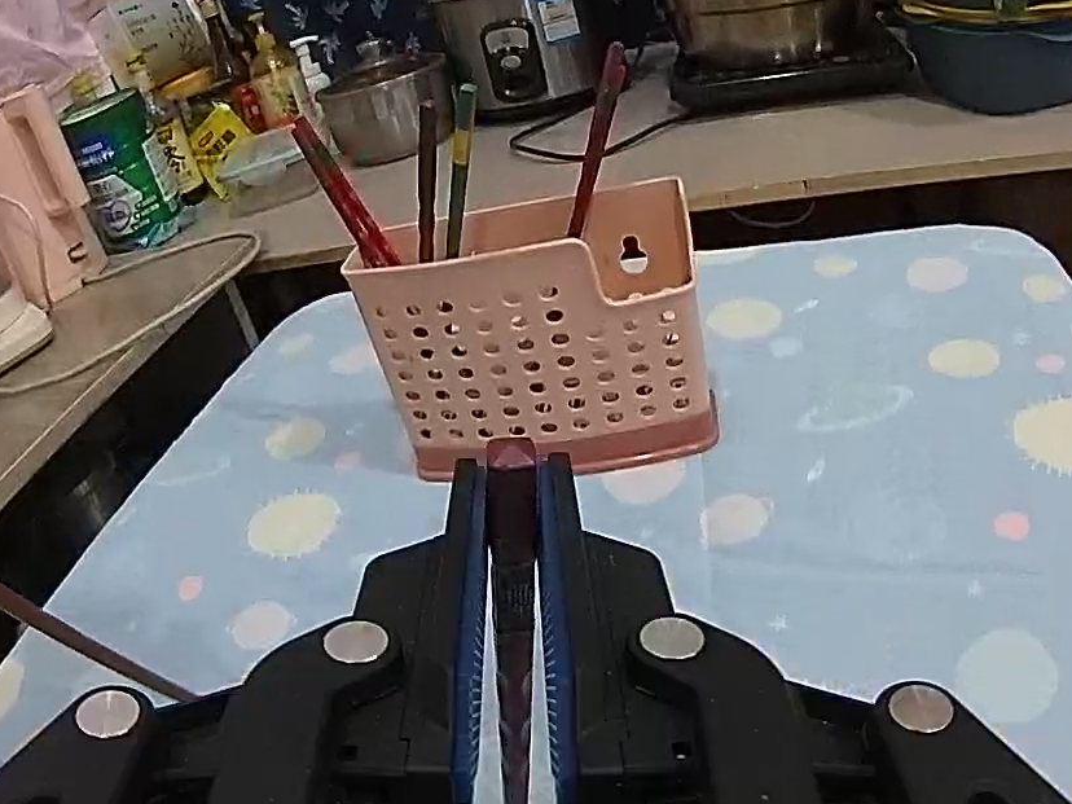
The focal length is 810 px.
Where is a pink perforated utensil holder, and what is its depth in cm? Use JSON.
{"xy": [563, 343], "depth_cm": 42.2}
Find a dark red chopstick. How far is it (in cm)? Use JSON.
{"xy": [614, 86], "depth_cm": 41.3}
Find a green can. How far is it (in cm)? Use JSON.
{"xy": [124, 168], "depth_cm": 95.2}
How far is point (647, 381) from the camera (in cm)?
43.0
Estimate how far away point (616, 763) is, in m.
0.064
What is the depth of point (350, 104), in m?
1.010
